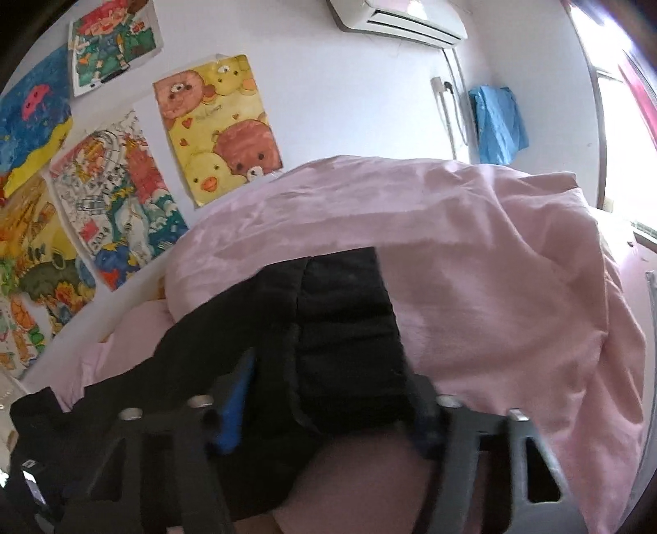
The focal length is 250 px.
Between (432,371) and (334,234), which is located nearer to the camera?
(432,371)

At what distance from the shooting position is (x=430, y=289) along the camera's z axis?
0.494 feet

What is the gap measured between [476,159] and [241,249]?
1616mm

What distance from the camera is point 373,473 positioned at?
8.1 centimetres

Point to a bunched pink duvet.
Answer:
(472, 255)

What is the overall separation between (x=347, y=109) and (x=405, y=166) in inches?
19.81

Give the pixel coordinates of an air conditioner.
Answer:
[403, 20]

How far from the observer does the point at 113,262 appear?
447 mm

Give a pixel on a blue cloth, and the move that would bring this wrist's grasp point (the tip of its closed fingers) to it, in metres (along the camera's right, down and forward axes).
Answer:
(498, 123), offset (1.113, -1.072, 0.943)

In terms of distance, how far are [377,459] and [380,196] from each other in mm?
269

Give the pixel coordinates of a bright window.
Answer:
(624, 143)

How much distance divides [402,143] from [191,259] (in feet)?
2.93

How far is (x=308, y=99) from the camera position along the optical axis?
23.10 inches

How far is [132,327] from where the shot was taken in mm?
350

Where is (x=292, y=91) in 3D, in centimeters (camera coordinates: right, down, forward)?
(-8.9, -54.2, 55.2)

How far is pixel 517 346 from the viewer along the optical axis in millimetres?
98

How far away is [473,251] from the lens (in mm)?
154

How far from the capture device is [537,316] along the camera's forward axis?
0.10 m

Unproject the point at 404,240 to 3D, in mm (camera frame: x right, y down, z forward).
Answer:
(64, -35, 192)

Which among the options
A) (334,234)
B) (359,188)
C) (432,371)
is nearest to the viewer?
(432,371)
